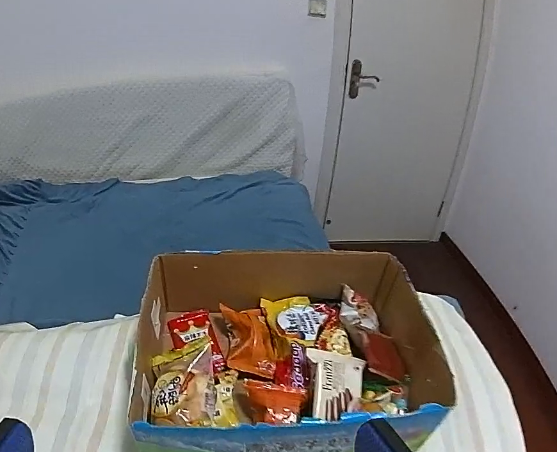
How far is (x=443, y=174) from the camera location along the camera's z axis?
2217 millimetres

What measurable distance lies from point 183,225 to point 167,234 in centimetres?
6.7

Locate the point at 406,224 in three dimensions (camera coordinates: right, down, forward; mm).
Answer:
(783, -35, 2351)

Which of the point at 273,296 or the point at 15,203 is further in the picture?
the point at 15,203

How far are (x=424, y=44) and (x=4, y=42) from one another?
1.816 m

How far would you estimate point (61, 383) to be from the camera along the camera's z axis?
0.375 meters

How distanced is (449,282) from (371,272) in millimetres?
1811

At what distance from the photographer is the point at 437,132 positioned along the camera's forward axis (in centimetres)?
203.9

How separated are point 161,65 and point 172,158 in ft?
1.255

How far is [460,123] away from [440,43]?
0.485 m

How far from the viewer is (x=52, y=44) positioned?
1.219m

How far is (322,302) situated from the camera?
1.754ft

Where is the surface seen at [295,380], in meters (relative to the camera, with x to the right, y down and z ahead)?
(0.023, 0.169, 0.417)

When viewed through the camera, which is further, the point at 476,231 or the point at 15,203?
the point at 476,231

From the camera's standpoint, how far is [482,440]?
0.386 metres

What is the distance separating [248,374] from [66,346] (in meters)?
0.230

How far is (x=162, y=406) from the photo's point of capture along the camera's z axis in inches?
12.97

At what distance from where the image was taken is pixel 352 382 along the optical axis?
0.401m

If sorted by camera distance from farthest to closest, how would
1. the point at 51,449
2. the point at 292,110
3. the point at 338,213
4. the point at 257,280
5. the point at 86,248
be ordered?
the point at 338,213, the point at 292,110, the point at 86,248, the point at 257,280, the point at 51,449

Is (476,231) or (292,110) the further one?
(476,231)

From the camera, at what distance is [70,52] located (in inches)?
49.64

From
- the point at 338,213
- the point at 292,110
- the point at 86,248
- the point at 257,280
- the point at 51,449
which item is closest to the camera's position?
the point at 51,449

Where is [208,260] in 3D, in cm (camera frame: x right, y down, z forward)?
(-8.7, 4.3, 48.6)
